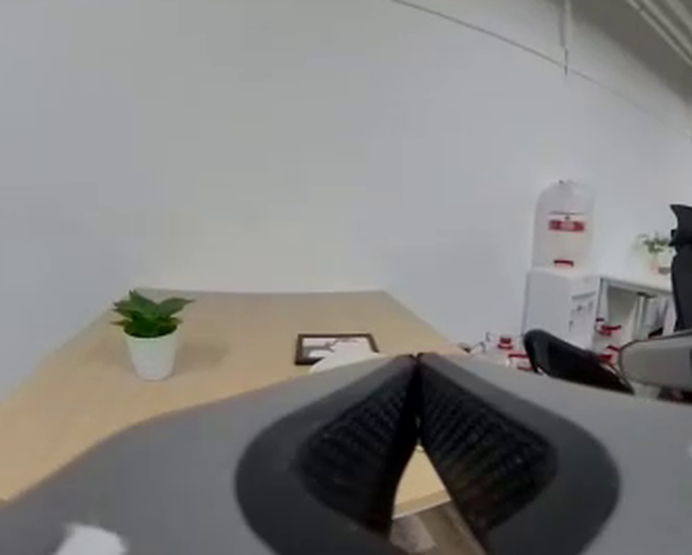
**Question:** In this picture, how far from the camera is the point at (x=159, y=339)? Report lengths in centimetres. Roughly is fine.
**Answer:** 59 centimetres.

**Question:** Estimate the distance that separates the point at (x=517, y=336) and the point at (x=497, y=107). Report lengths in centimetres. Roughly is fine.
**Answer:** 130 centimetres.

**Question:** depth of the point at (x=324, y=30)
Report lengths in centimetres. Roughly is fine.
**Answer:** 107 centimetres.

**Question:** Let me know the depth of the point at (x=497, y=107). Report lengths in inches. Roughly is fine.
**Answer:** 53 inches.

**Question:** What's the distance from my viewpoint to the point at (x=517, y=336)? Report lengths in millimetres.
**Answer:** 1652 millimetres.

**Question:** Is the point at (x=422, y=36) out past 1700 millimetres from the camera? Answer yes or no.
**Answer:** No.

